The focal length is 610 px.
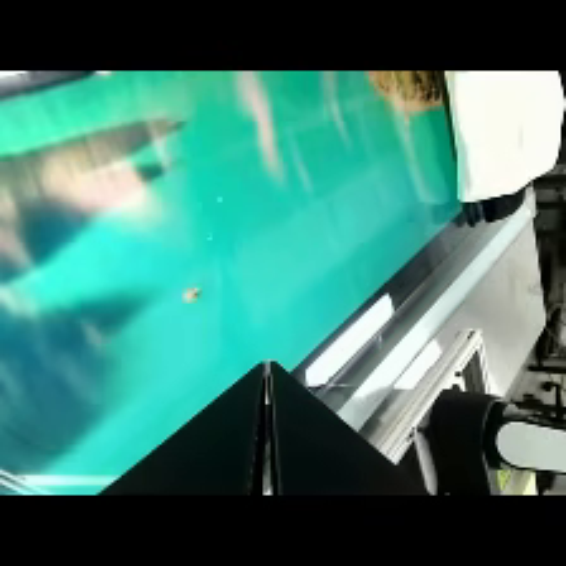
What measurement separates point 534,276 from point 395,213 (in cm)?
53.9

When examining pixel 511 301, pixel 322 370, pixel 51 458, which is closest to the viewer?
pixel 51 458

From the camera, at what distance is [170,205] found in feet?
1.64

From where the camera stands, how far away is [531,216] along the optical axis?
115.3 cm

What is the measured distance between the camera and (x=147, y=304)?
0.49 metres

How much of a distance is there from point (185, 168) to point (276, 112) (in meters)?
0.14

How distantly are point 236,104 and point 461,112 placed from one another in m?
0.37

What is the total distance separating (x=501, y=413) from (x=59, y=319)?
560 millimetres

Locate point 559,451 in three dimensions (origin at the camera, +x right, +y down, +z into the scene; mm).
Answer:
(346, 185, 709)

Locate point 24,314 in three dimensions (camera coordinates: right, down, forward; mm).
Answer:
(-161, 15, 408)

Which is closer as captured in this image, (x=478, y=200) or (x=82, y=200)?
(x=82, y=200)

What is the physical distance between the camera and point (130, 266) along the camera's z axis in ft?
1.55

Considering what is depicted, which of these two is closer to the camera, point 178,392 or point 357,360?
point 178,392

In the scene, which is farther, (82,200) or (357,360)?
(357,360)

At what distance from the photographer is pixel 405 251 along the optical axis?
31.52 inches

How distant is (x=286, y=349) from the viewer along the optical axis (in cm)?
62.4

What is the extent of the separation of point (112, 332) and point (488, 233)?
28.58 inches

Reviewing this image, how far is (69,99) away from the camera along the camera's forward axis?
0.43 metres

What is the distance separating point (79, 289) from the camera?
0.44 meters

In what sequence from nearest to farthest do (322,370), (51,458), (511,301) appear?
(51,458) → (322,370) → (511,301)

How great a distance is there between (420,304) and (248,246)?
0.35m

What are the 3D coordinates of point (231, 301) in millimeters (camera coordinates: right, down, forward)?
(-30, 8, 559)

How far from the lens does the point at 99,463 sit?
1.503 ft
